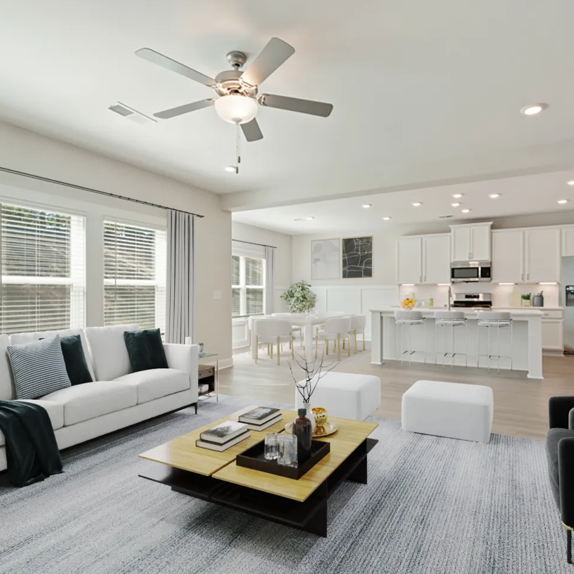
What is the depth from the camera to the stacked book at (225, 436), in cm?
242.2
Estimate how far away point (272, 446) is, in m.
2.193
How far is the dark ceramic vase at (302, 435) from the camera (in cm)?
219.1
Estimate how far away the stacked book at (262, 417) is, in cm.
275.2
